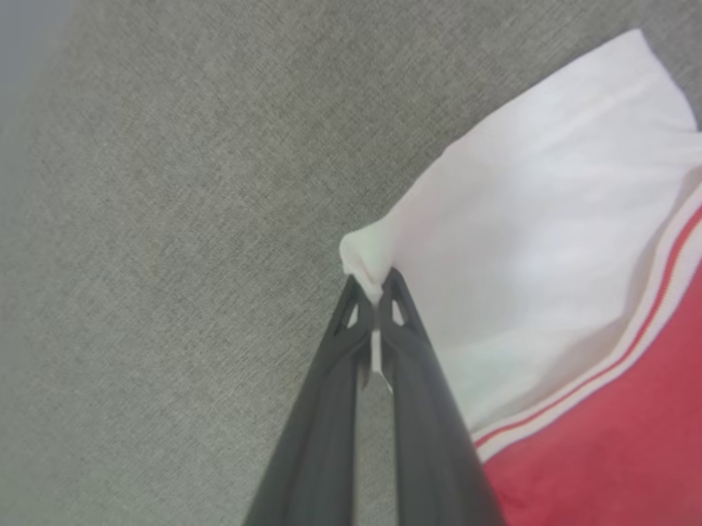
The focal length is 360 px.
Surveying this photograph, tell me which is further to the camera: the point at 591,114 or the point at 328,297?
the point at 328,297

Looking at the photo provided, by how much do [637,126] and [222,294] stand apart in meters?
0.169

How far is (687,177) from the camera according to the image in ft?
0.352

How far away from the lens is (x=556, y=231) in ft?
0.400

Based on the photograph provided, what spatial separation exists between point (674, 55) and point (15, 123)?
0.884ft

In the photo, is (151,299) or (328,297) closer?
(328,297)

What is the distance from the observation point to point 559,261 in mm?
125

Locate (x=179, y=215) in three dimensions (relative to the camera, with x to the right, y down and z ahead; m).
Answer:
(-0.070, -0.020, 0.156)

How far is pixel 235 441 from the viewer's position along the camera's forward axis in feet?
0.582

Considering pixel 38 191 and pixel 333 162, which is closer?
pixel 333 162

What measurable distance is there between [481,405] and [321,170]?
0.113 metres

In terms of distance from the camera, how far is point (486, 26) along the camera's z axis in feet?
0.372

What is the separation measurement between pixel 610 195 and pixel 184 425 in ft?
0.685

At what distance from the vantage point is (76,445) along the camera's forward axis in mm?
203

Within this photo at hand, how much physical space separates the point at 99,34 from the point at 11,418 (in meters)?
0.209

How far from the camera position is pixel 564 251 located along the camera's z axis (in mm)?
123

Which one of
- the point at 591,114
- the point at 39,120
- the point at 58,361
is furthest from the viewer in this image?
the point at 58,361

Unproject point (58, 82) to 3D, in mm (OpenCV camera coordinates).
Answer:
(-126, -78, 161)

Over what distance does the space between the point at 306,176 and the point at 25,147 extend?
13.7 cm

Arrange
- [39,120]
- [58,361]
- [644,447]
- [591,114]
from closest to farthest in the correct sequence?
[591,114] < [644,447] < [39,120] < [58,361]

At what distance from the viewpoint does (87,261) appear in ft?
0.570

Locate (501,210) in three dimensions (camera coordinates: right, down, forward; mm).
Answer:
(55, -19, 125)

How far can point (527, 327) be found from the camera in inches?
5.24
